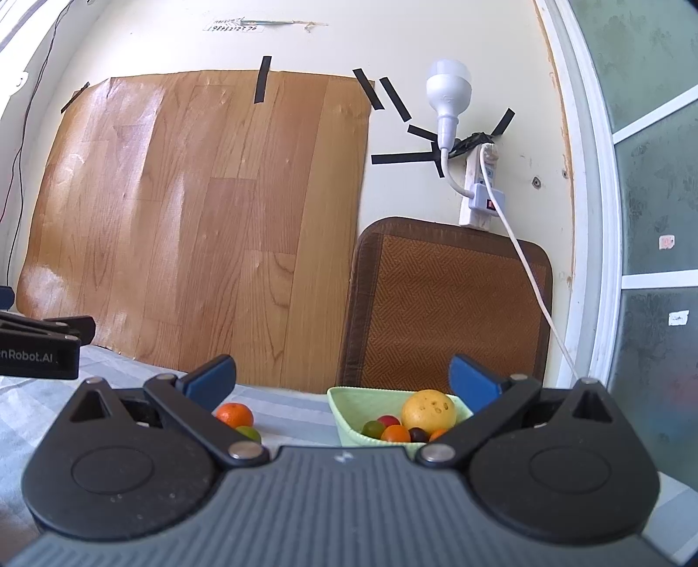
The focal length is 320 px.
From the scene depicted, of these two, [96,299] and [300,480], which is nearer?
[300,480]

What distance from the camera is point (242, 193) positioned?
524 millimetres

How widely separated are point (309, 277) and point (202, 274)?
18.3 centimetres

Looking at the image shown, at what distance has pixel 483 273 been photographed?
50.4 centimetres

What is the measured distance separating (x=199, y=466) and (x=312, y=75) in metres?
0.652

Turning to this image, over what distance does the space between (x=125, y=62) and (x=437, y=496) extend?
3.017 ft

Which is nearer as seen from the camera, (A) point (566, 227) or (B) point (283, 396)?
(B) point (283, 396)

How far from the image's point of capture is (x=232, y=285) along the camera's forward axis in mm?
516

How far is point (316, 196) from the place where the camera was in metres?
0.523

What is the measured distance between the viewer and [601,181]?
48.3cm

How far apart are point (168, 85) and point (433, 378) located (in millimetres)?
764

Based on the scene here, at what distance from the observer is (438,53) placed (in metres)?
0.557

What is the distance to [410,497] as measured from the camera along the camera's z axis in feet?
0.143

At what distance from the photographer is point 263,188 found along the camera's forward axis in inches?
20.63

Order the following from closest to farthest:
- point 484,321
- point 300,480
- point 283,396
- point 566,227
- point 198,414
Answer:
1. point 300,480
2. point 198,414
3. point 283,396
4. point 484,321
5. point 566,227

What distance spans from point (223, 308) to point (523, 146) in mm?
653

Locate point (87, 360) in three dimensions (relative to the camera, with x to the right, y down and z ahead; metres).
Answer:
(-0.381, 0.122, 0.369)

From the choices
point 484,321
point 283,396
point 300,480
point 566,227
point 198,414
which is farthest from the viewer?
point 566,227

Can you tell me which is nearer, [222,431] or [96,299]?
[222,431]

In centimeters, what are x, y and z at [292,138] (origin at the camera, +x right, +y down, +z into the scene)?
(-8.4, -24.6, 52.7)

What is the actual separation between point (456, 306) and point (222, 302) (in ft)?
1.257

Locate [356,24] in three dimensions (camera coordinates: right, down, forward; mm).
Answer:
(36, -564, 554)

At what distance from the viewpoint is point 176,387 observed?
0.082 meters
